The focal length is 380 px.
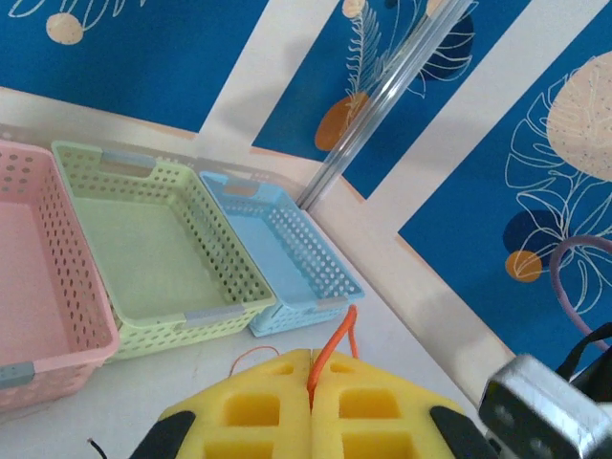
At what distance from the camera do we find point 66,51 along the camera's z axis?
0.432 meters

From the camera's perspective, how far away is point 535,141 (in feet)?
2.281

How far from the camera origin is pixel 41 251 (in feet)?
1.421

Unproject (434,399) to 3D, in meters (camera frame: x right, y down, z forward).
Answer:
(0.023, 0.030, 0.067)

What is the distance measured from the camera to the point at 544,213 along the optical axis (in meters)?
0.686

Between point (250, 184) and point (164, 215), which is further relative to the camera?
point (250, 184)

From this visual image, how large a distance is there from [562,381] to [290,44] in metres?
0.601

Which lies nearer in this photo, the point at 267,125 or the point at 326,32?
the point at 326,32

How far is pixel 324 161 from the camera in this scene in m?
0.932

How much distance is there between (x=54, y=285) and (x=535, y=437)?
44.8 cm

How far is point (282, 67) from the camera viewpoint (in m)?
0.641

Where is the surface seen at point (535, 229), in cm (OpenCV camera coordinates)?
(42.5, 0.2, 69.5)

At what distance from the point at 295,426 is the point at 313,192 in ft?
3.011

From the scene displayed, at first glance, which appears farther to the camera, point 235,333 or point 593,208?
point 593,208

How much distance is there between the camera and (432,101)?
0.809 metres

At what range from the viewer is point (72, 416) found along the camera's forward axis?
332mm

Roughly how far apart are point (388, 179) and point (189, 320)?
0.614m
